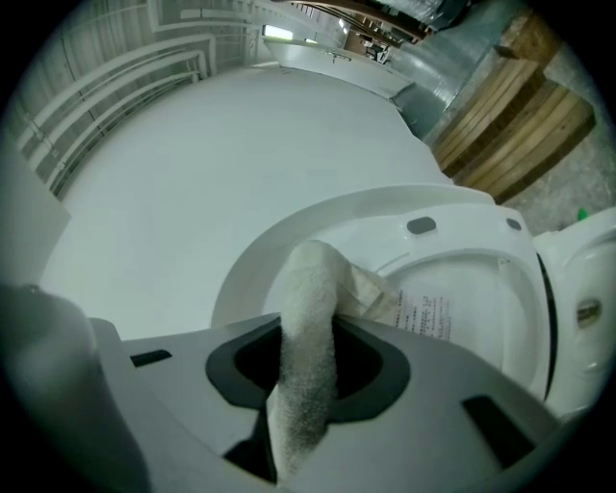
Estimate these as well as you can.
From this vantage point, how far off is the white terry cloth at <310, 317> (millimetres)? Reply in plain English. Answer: 88 mm, roughly.
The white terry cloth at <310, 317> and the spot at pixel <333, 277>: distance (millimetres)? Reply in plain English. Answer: Around 31 mm.
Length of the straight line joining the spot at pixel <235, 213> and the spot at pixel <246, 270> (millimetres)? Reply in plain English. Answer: Around 226 mm, point to point.
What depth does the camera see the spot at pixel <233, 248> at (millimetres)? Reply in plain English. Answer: 287 mm from the camera.
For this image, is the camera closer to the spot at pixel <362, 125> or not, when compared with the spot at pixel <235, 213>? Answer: No.
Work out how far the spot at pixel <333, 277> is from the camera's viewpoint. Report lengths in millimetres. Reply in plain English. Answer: Around 100 mm.
